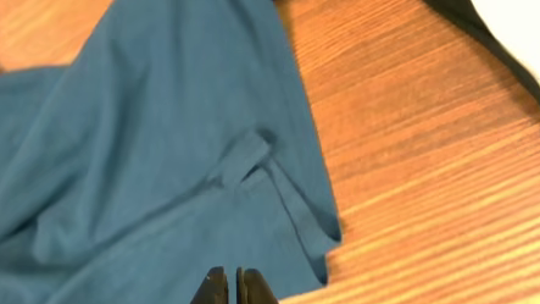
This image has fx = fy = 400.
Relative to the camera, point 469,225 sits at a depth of 31 centimeters.
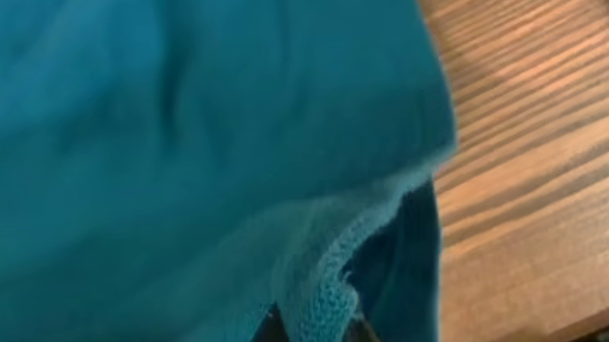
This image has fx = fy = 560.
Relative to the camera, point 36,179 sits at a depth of 40 centimeters.
